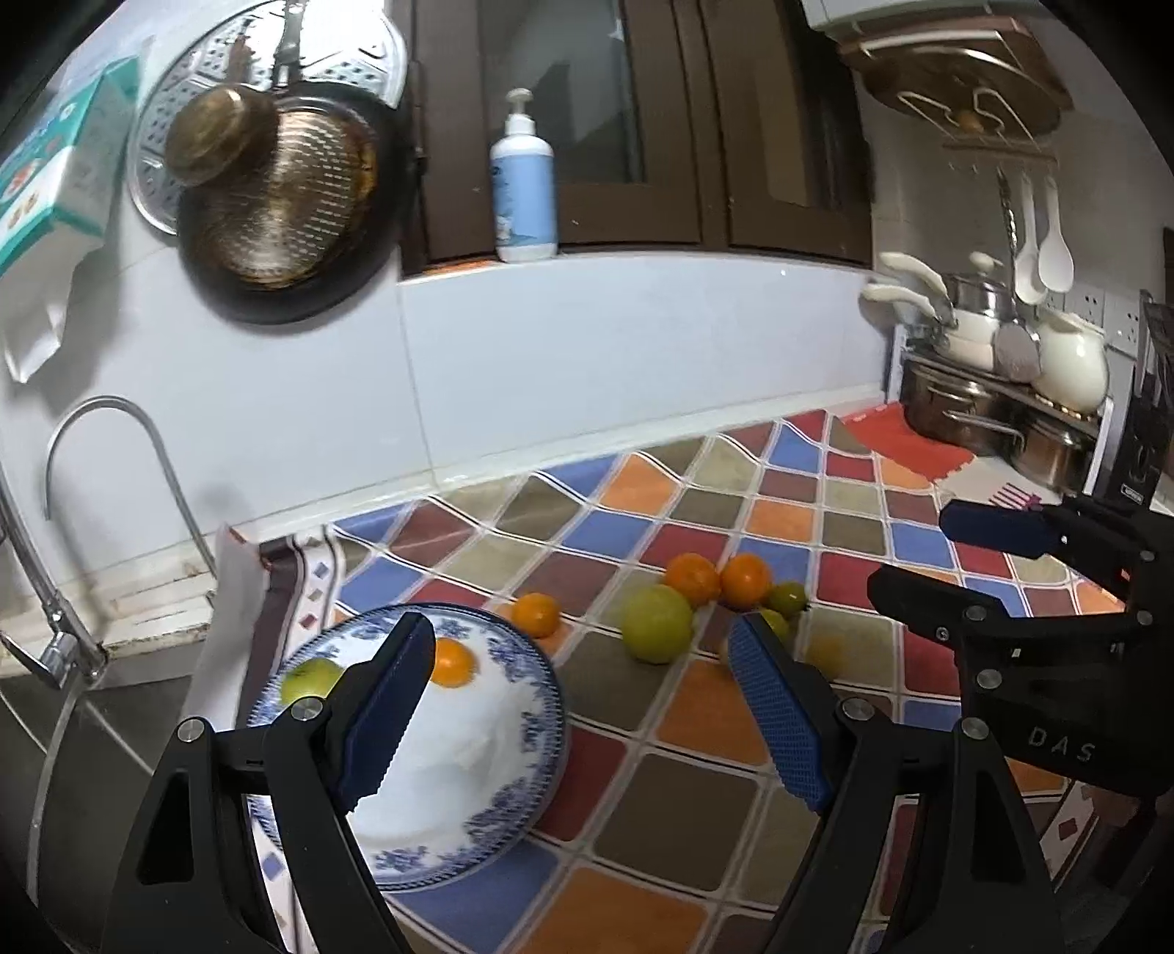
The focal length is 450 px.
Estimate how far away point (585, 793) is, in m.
0.204
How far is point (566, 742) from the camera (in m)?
0.220
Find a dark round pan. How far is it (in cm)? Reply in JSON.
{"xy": [365, 246], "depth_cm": 29.9}
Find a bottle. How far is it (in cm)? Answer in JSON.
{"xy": [519, 157], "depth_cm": 33.3}
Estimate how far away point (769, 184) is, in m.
0.492
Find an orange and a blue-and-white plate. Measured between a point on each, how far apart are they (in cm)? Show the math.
Orange: pixel (690, 574), depth ~ 31.2 cm
Blue-and-white plate: pixel (478, 759), depth ~ 22.0 cm
Gap in the image plane ~ 16.5 cm
Depth gap = 31.2 - 22.0 = 9.2 cm
Distance = sqrt(gap in the image plane**2 + depth gap**2) = sqrt(16.5**2 + 9.2**2) = 18.9 cm
